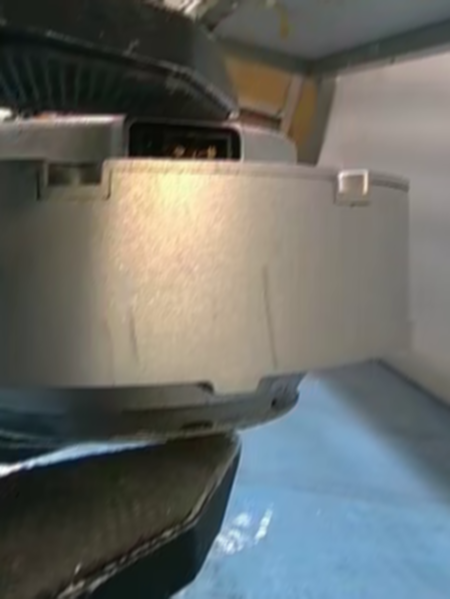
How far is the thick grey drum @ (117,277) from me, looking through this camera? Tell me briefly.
The depth is 0.08 meters.
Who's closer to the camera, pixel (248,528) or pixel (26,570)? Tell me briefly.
That would be pixel (26,570).
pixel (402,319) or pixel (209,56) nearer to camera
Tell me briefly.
Pixel (209,56) is nearer.
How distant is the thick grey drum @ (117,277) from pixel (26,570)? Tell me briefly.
The distance is about 0.03 meters.
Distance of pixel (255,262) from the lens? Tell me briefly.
Approximately 0.09 meters.
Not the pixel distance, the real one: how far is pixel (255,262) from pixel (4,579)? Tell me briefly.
Just about 0.04 meters.
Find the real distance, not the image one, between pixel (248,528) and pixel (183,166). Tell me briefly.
It comes to 0.37 meters.
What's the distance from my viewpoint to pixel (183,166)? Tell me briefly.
Depth: 0.09 meters.
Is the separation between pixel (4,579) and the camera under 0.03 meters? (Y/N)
N
